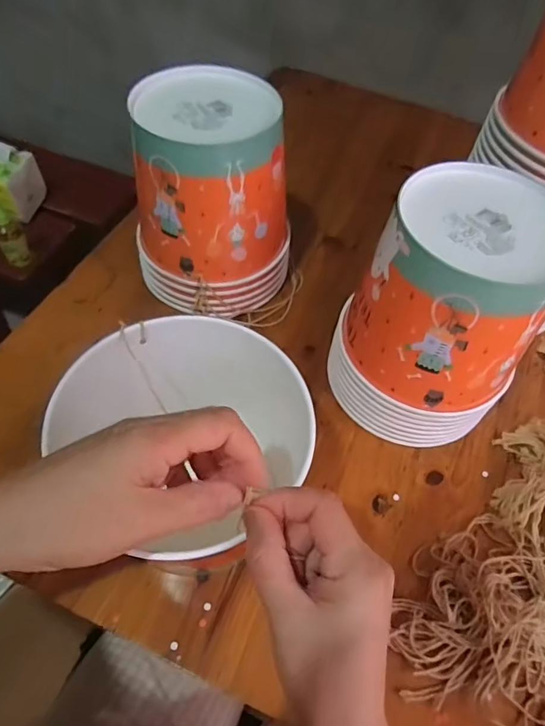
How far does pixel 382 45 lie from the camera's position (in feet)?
2.64

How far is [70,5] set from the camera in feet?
3.06

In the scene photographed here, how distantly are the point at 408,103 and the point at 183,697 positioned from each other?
881 millimetres

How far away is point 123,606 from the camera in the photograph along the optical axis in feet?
1.14

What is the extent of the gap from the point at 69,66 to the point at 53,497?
3.479 ft

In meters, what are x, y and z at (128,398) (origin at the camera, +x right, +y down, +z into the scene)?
(-0.102, 0.026, 0.337)

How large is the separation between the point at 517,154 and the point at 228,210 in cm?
25.0

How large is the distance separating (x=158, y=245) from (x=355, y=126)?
0.46 meters

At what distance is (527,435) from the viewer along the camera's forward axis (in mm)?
448

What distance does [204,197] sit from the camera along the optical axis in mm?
415

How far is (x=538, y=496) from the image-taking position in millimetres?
394

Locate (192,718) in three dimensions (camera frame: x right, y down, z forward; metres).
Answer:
(-0.079, 0.351, 0.444)

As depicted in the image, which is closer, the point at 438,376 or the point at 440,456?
the point at 438,376

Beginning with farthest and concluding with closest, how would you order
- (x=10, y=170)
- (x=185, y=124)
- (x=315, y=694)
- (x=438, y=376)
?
(x=10, y=170) → (x=185, y=124) → (x=438, y=376) → (x=315, y=694)

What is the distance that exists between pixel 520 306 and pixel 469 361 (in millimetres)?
52

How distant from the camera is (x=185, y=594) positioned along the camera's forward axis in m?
0.35

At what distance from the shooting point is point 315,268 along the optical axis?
565mm

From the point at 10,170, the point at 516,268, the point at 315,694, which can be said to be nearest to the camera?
the point at 315,694

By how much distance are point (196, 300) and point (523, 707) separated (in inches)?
17.08

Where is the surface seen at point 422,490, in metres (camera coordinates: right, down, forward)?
(0.134, 0.115, 0.415)

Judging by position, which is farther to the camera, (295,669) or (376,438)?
(376,438)

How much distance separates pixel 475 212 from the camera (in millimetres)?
355

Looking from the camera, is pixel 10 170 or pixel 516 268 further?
pixel 10 170
